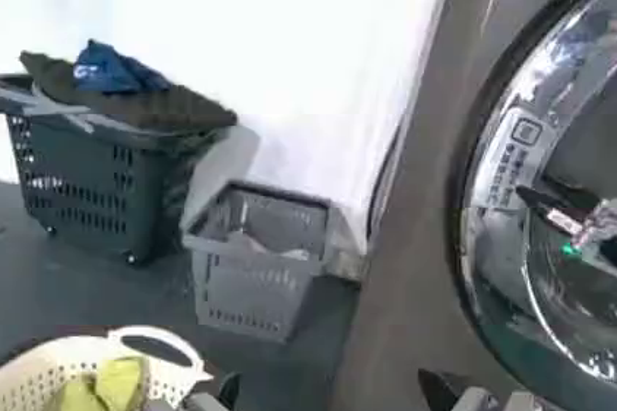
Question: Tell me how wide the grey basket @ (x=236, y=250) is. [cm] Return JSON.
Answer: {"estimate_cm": 26.5}

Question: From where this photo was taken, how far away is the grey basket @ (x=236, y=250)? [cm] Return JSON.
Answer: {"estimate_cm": 94.7}

